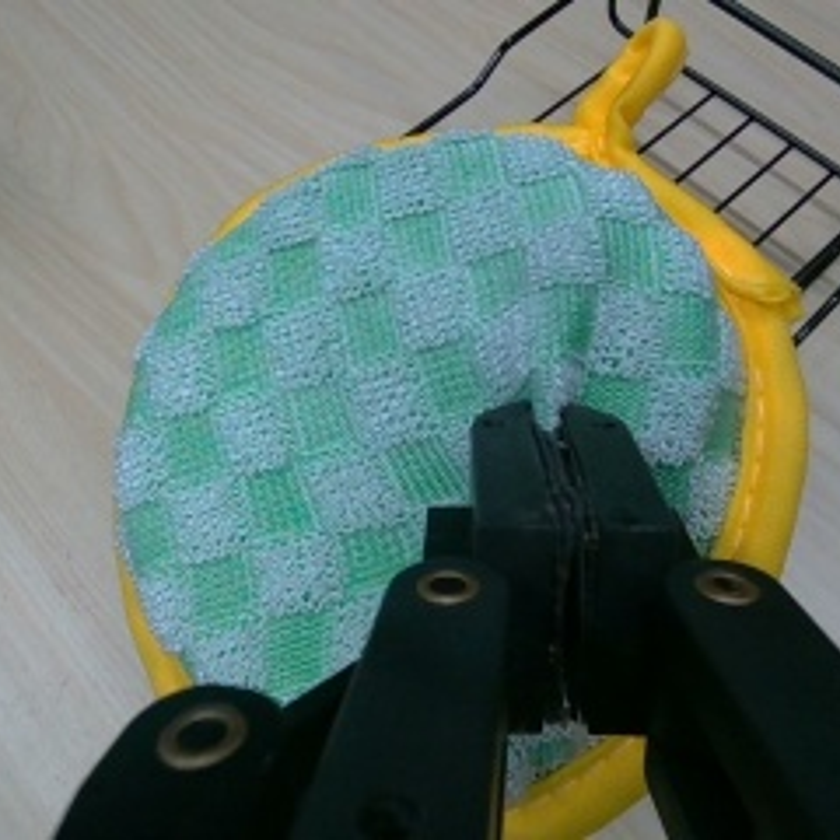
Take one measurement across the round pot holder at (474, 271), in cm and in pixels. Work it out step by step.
Real span: about 13.2 cm
Edges: (118, 454), (785, 279)
Span in the image = sqrt((785 - 118)^2 + (454 - 279)^2) = 690 px
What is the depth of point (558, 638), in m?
0.08
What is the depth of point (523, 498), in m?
0.08
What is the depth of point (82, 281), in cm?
29.4
